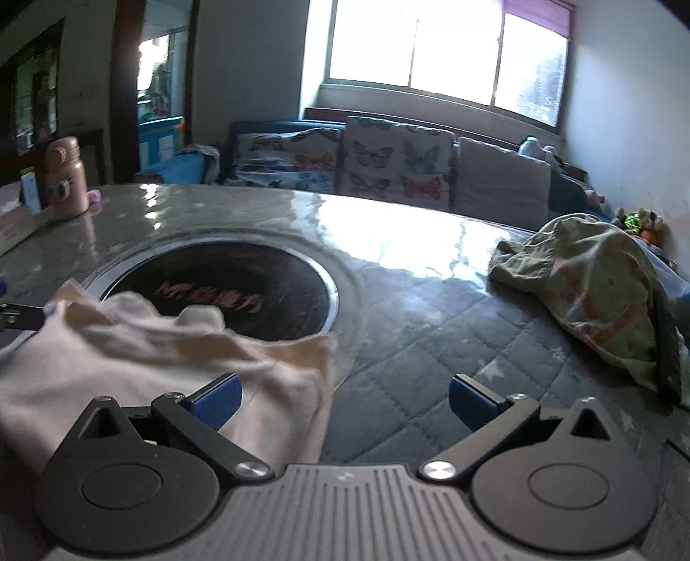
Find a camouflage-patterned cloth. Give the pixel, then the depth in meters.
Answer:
[604, 299], 0.255 meters

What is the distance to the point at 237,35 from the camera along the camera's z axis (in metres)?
1.417

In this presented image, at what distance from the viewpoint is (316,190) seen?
152.8 centimetres

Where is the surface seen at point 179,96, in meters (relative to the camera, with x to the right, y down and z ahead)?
(-2.068, -2.548, 3.023)

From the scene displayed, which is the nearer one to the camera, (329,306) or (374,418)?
(374,418)

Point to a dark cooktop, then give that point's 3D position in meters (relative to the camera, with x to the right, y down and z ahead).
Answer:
[224,289], at (-0.114, -0.010, 0.289)

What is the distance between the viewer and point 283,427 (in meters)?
0.150

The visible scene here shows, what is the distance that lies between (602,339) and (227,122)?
2159 mm

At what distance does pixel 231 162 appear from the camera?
1.654m

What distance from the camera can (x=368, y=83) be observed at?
2.129 meters

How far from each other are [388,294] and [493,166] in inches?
63.51

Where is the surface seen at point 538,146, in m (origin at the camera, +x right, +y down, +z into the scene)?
(1.200, -0.948, 1.554)

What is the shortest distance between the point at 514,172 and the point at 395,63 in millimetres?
1394

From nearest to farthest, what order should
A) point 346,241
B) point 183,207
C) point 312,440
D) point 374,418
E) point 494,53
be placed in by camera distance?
1. point 312,440
2. point 374,418
3. point 346,241
4. point 183,207
5. point 494,53

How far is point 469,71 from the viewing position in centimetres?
195.6

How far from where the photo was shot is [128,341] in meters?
0.186

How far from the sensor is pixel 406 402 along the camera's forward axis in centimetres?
19.8

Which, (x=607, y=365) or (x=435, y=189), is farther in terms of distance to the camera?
(x=435, y=189)

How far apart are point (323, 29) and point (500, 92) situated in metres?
1.487
